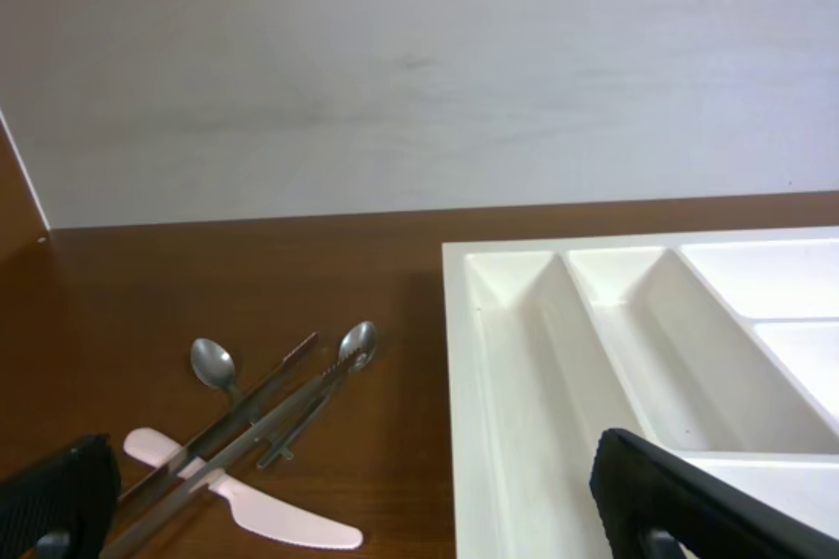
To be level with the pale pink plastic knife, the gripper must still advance 11.7 cm.
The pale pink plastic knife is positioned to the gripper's left.
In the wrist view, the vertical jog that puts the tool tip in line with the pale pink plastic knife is 16.3 cm down.
